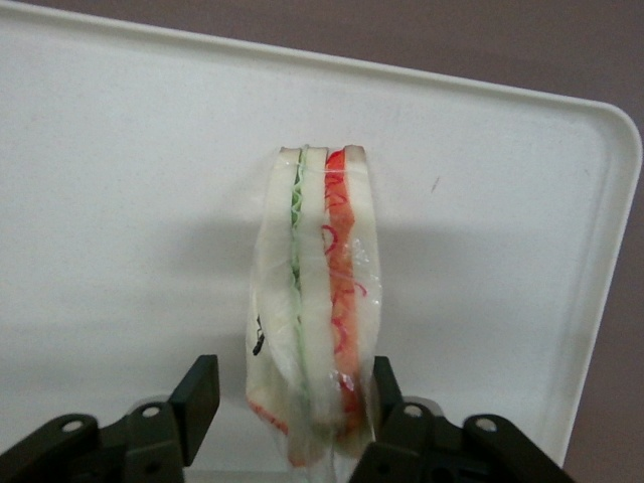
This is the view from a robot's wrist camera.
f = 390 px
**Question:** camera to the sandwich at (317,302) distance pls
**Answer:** 5.9 inches

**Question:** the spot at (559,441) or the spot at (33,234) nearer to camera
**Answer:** the spot at (33,234)

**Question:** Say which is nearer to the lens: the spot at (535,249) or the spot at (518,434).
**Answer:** the spot at (518,434)

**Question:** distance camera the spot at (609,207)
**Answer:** 9.4 inches

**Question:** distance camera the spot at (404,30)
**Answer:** 8.1 inches

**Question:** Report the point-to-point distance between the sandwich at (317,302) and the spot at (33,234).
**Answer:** 6.2 inches

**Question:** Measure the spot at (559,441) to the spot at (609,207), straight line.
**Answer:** 6.4 inches

